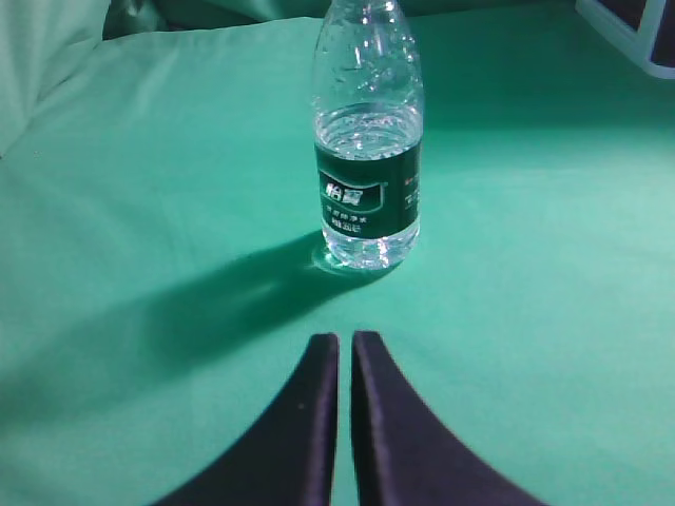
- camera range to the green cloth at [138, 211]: 390 millimeters
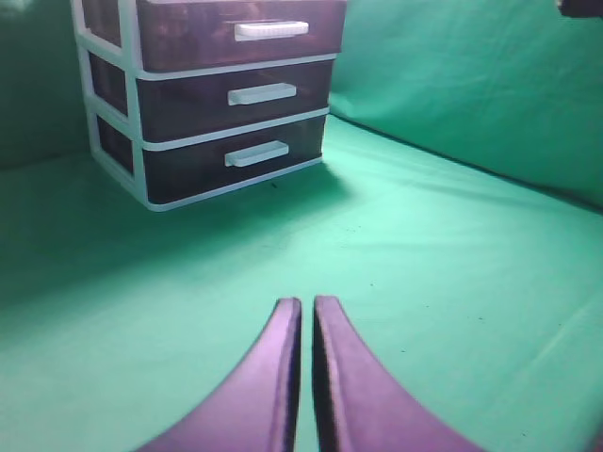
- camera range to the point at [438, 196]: 779 millimeters
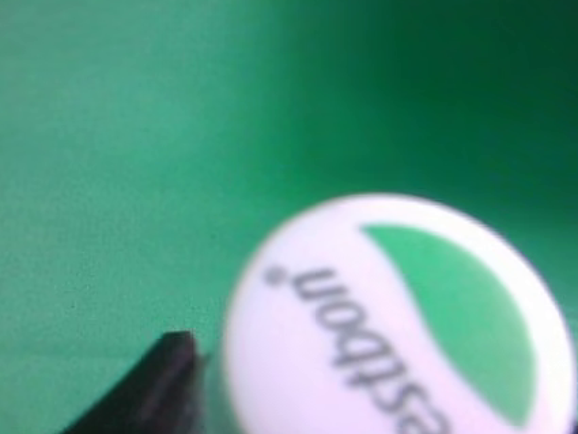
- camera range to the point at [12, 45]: 335 millimeters
